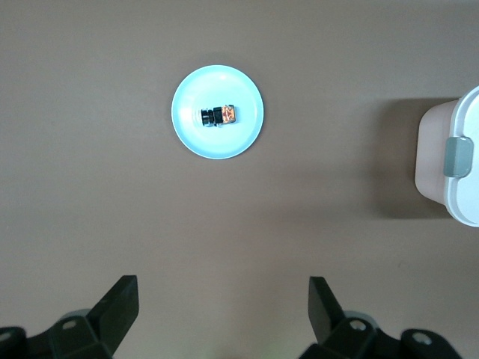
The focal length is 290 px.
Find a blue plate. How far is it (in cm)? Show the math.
Position in the image: (212, 86)
Edge pixels: (217, 65), (217, 158)
Size in pixels = 158 - 65 = 93 px
True size ≈ 18.6 cm
Depth = focal length × true size / size in pixels = 290 × 18.6 / 93 = 58.0 cm
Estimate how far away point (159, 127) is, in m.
0.609
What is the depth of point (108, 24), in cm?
57.7
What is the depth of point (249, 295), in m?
0.669
